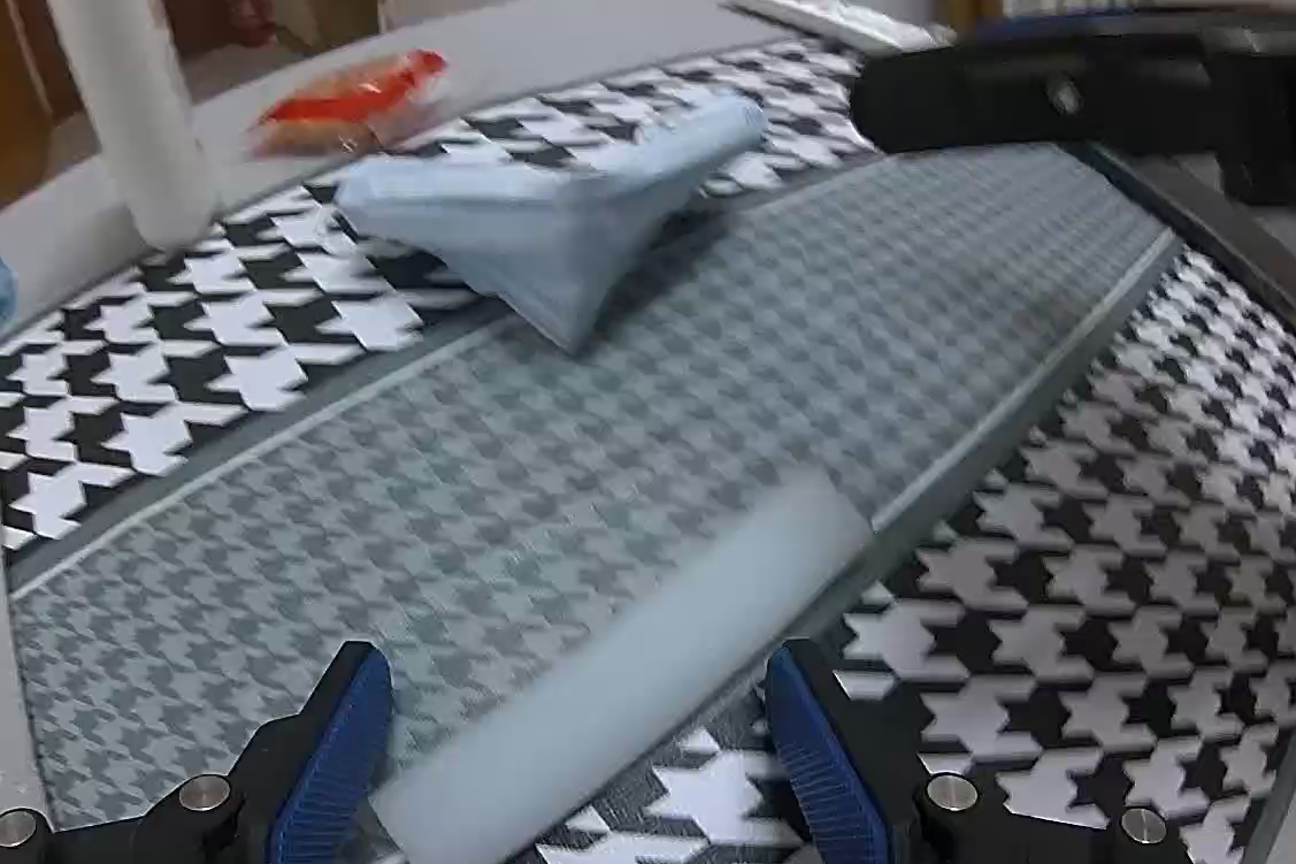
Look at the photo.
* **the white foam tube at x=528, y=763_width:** 2.2 centimetres
